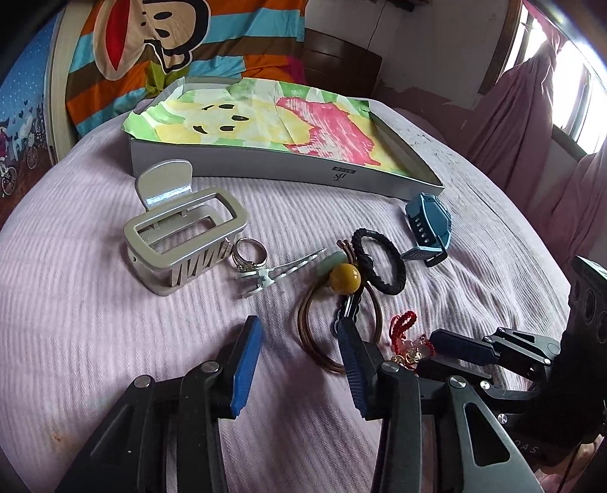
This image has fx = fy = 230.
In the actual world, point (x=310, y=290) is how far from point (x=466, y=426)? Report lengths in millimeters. 102 mm
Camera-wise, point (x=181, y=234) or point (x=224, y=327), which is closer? Point (x=224, y=327)
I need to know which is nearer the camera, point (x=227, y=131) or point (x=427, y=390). Point (x=427, y=390)
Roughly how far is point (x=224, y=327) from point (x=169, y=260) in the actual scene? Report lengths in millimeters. 39 mm
